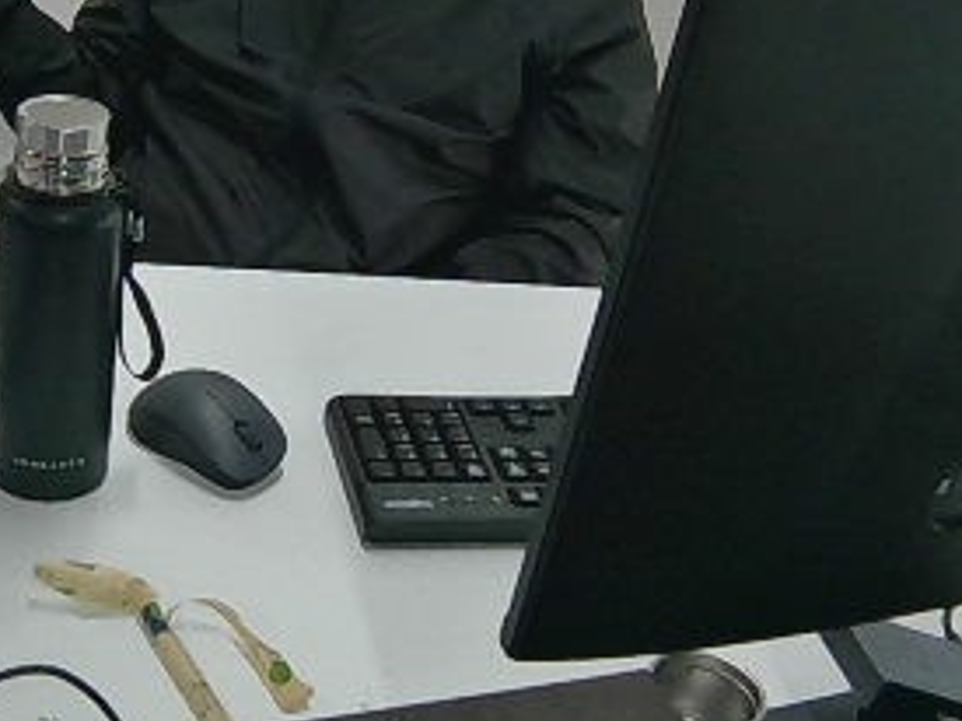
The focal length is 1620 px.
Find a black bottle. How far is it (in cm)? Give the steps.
Location: (57, 215)
Endpoints: (52, 499), (61, 96)
Size in the image = √((61 - 52)² + (499 - 96)²) = 403 px
Real size ≈ 22.9 cm
Depth = focal length × real size / size in the image = 1620 × 22.9 / 403 = 92.1 cm
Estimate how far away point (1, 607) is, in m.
0.829
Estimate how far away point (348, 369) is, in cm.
108.6
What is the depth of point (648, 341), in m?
0.557
